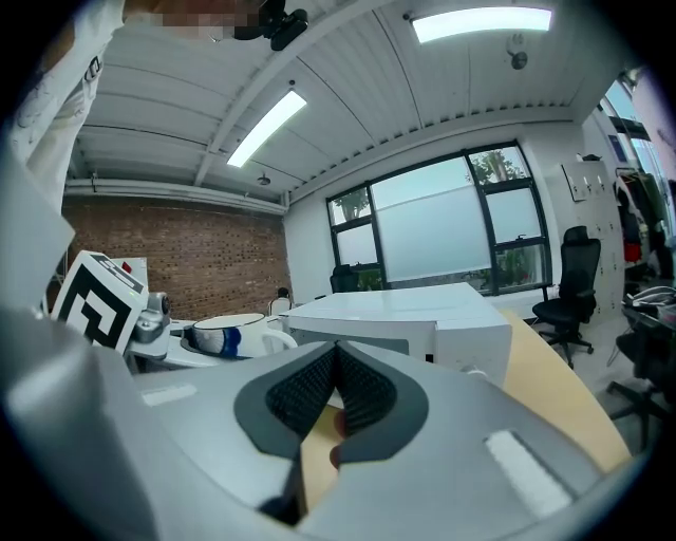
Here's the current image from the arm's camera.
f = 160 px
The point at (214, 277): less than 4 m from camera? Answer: yes
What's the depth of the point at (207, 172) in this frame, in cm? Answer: It's 184.1 cm away.
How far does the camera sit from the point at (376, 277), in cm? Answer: Depth: 266.5 cm.
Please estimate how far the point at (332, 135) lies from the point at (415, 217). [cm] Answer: Looks like 167.8 cm.
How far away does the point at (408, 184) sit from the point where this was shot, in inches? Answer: Depth: 89.2 in.
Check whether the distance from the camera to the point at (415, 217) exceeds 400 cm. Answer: no
